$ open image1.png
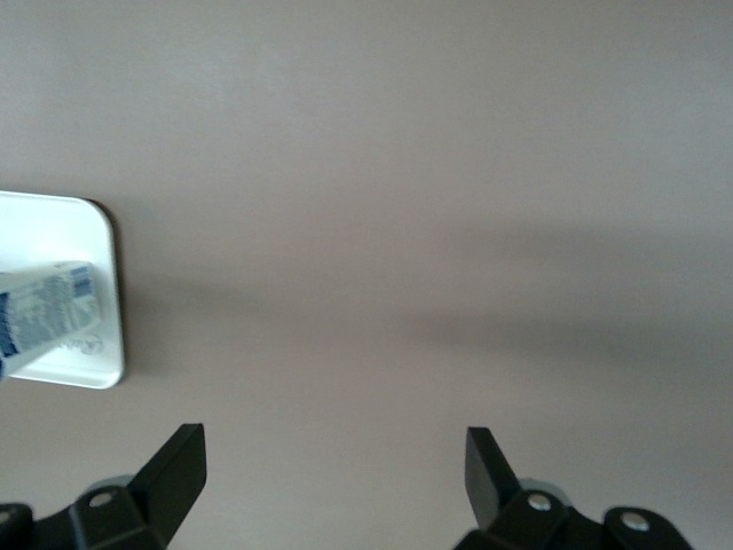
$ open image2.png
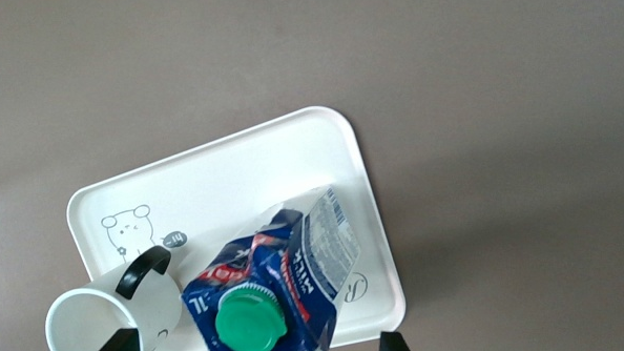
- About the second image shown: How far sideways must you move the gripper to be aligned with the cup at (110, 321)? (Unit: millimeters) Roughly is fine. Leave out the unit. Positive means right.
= -168
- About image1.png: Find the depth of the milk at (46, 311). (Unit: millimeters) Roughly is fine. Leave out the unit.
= 436
